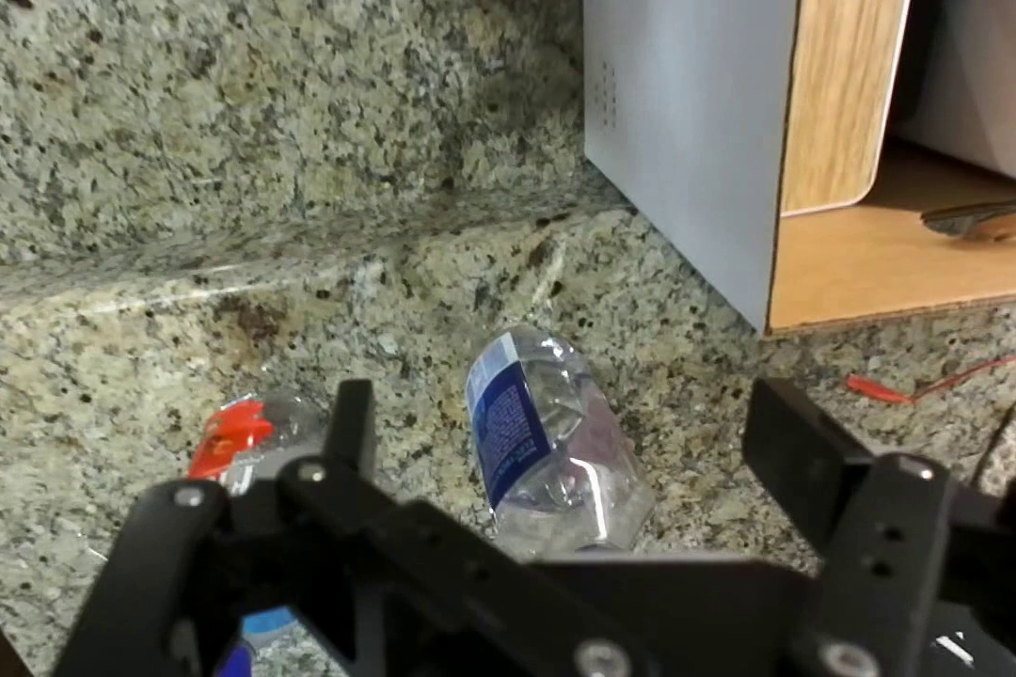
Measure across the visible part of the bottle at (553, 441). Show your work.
Real size: about 6.9 cm
Opposite edges: (477, 459), (619, 426)
Size in the image = sqrt((619 - 477)^2 + (459 - 426)^2) = 146 px
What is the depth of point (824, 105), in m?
0.29
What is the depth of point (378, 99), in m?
0.44
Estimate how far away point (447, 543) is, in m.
0.09
